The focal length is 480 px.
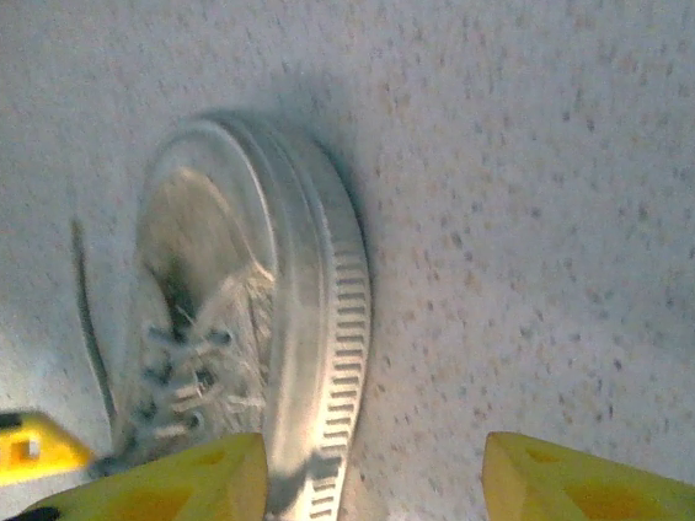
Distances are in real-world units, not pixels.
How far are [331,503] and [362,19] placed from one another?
196 millimetres

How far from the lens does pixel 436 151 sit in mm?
179

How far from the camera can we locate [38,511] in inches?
2.54

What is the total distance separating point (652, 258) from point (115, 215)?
0.930 ft

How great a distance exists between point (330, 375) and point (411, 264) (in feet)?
0.165

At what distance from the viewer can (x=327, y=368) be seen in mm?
167

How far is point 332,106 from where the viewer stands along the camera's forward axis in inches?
8.26

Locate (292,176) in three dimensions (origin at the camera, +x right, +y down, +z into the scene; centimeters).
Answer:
(-1.9, -3.0, 17.1)

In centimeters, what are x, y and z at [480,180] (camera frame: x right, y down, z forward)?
(4.6, -2.8, 16.7)

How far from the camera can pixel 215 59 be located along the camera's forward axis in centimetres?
25.9

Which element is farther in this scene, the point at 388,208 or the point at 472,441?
the point at 388,208

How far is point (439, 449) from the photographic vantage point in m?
0.164

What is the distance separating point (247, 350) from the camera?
160mm

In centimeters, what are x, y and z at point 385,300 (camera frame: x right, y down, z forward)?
(1.5, 1.5, 18.4)

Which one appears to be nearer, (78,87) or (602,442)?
(602,442)

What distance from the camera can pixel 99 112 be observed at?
1.061 feet

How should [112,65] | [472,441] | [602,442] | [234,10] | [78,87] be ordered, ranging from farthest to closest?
[78,87] → [112,65] → [234,10] → [472,441] → [602,442]

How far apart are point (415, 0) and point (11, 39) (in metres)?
0.391

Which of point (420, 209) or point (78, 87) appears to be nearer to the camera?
point (420, 209)

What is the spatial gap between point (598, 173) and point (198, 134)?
0.137 meters

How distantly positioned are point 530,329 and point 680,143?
6.9cm

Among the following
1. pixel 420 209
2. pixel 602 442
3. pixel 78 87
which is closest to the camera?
pixel 602 442

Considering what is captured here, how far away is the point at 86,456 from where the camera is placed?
0.705 feet
